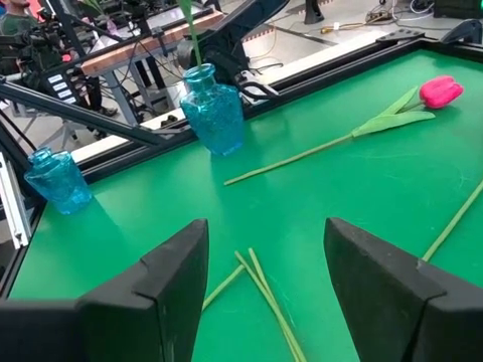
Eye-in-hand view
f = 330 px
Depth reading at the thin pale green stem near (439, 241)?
27.2cm.
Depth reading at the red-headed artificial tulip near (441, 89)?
41.0cm.
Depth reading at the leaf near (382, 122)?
41.7cm.
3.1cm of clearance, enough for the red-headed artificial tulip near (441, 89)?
No.
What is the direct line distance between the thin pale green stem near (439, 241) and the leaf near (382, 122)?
19.2cm.
